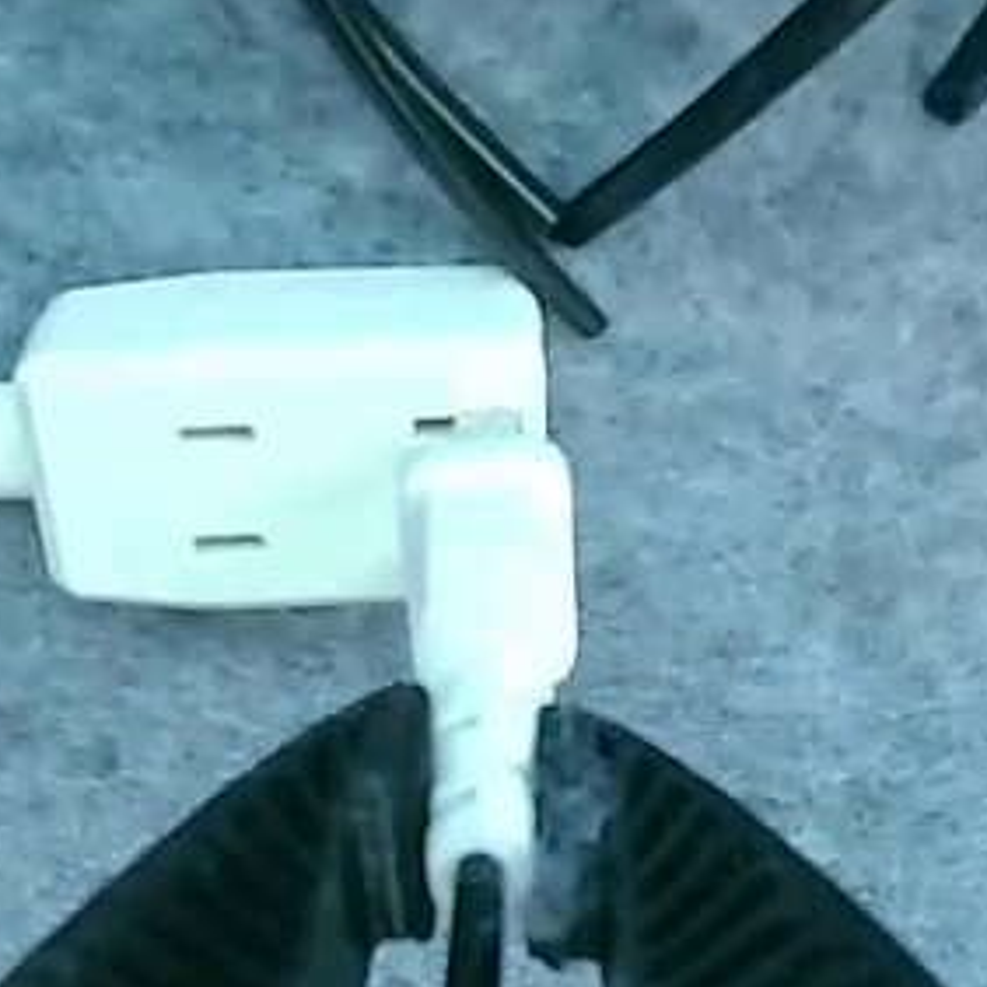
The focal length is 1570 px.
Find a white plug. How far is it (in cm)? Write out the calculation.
Position in the image: (204, 435)
Edge pixels: (252, 274), (252, 607)
Size in pixels = 607 - 274 = 333 px
Physical size ≈ 3.3 cm
Depth = focal length * physical size / size in pixels = 1570 * 3.3 / 333 = 15.6 cm
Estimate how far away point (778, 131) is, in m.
0.15
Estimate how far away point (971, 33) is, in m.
0.15
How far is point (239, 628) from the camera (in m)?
0.18
